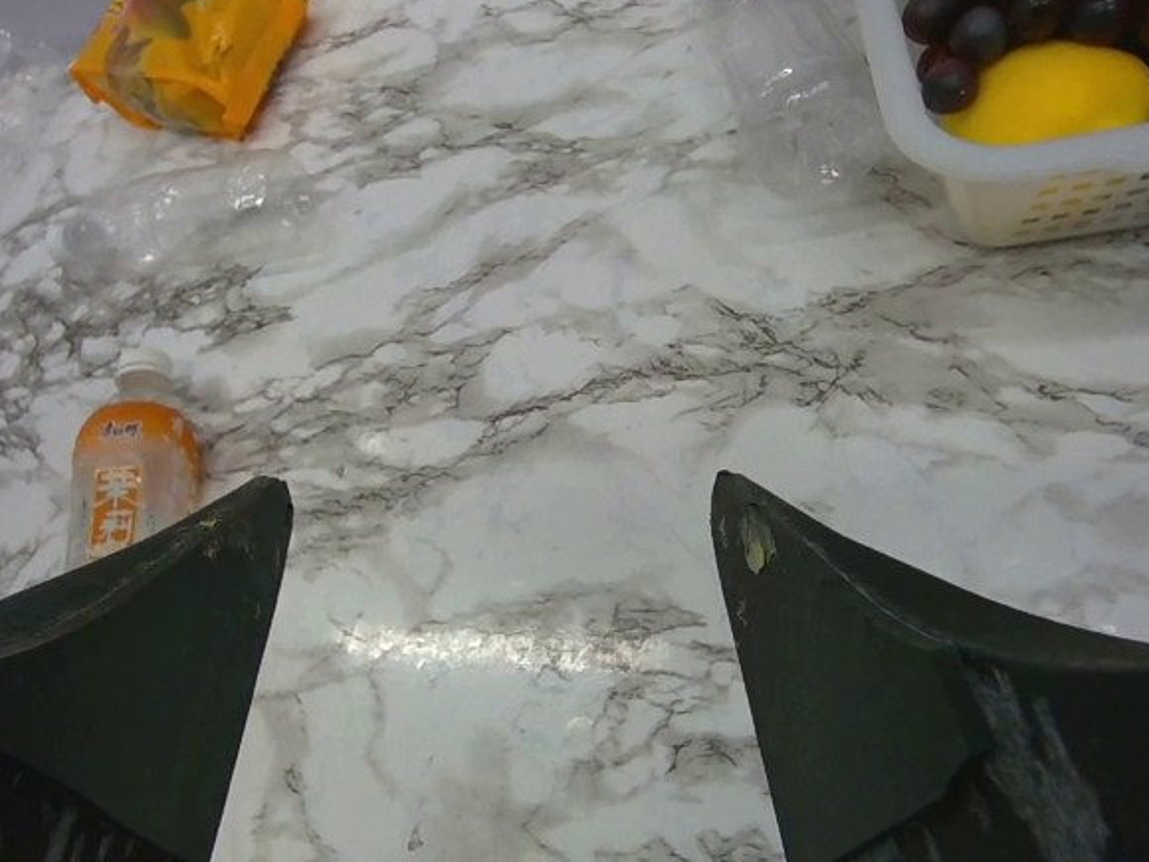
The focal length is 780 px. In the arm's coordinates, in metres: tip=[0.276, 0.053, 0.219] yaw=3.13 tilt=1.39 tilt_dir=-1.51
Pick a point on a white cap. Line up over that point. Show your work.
White cap: pixel (159, 361)
Spot straight below the gripper: (693, 665)
Error right in the image ≈ -0.318 m
Error up in the image ≈ 0.204 m
Image right, in the arm's axes = (cos(yaw), sin(yaw)) = (cos(3.13), sin(3.13)) = (-1.000, 0.012)
Image up, in the arm's axes = (-sin(yaw), cos(yaw)) = (-0.012, -1.000)
Move = error right × image right + error up × image up = -0.318 × (-1.000, 0.012) + 0.204 × (-0.012, -1.000) = (0.316, -0.208) m
Goal = tip + move = (0.276, 0.053) + (0.316, -0.208) = (0.592, -0.155) m
Distance to move = √(0.316² + (-0.208)²) = 0.378 m
Already lined up (within 0.02 m)? 0.378 ≥ 0.02, so no
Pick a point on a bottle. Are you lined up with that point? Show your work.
Bottle: pixel (137, 464)
Spot straight below the gripper: (693, 665)
Error right in the image ≈ -0.268 m
Error up in the image ≈ 0.108 m
Image right, in the arm's axes = (cos(yaw), sin(yaw)) = (cos(3.13), sin(3.13)) = (-1.000, 0.012)
Image up, in the arm's axes = (-sin(yaw), cos(yaw)) = (-0.012, -1.000)
Move = error right × image right + error up × image up = -0.268 × (-1.000, 0.012) + 0.108 × (-0.012, -1.000) = (0.267, -0.111) m
Goal = tip + move = (0.276, 0.053) + (0.267, -0.111) = (0.543, -0.058) m
Distance to move = √(0.267² + (-0.111)²) = 0.289 m
Lined up (within 0.02 m)? 0.289 ≥ 0.02, so no
